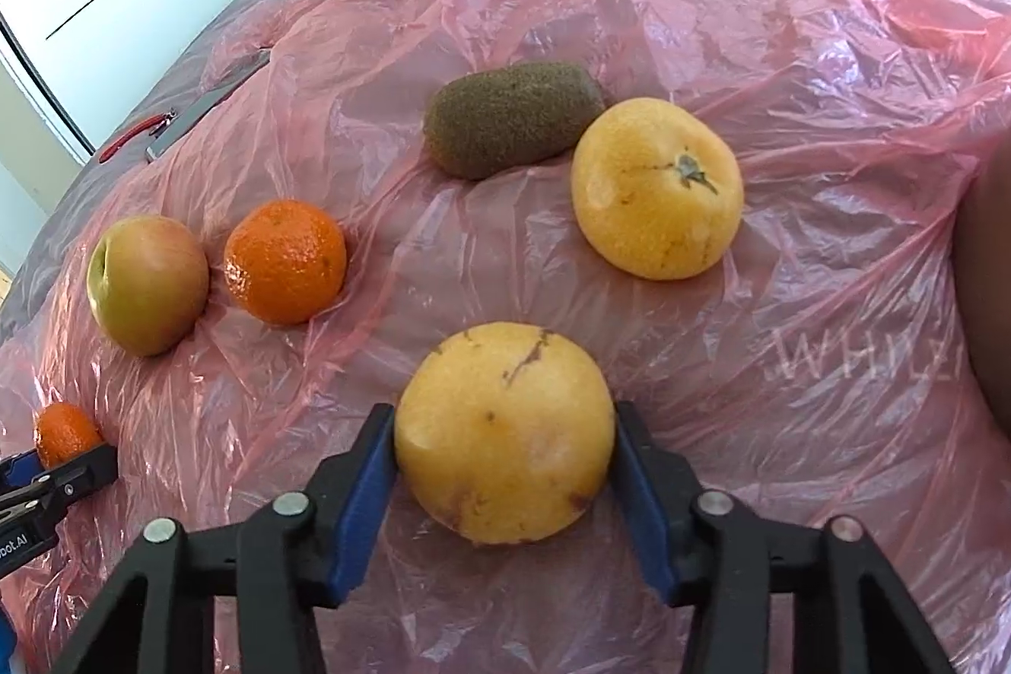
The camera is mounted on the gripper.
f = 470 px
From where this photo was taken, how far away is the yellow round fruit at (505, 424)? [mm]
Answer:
90 mm
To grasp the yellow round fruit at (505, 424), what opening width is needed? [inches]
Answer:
1.9 in
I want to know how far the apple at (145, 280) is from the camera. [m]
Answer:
0.158 m
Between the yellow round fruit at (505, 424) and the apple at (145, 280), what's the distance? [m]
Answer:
0.171 m
